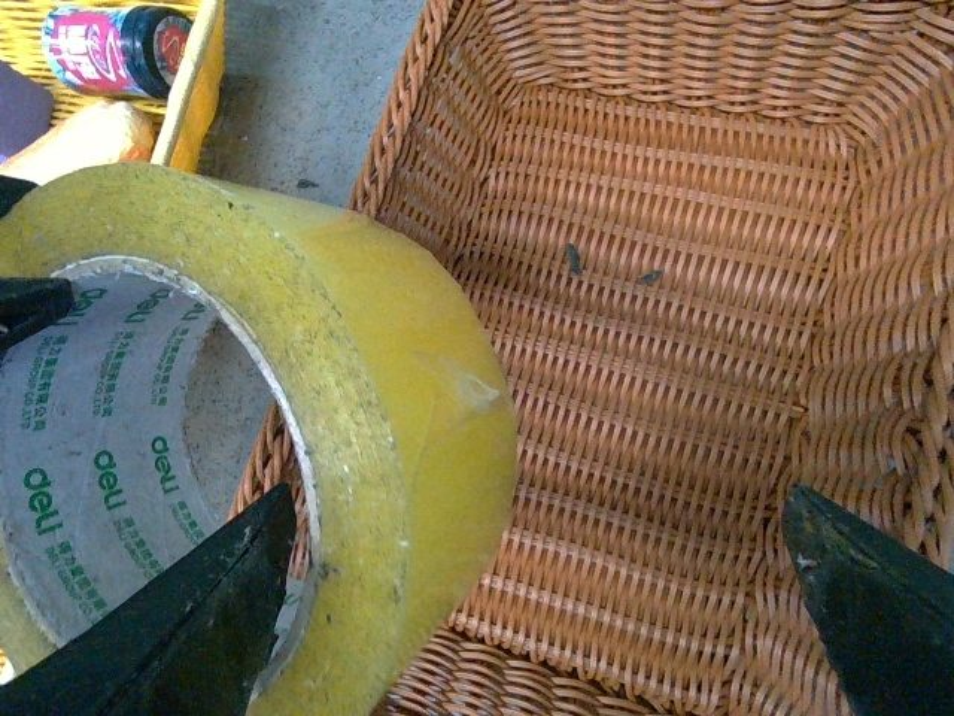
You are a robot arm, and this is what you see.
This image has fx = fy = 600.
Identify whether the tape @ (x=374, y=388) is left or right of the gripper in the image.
left
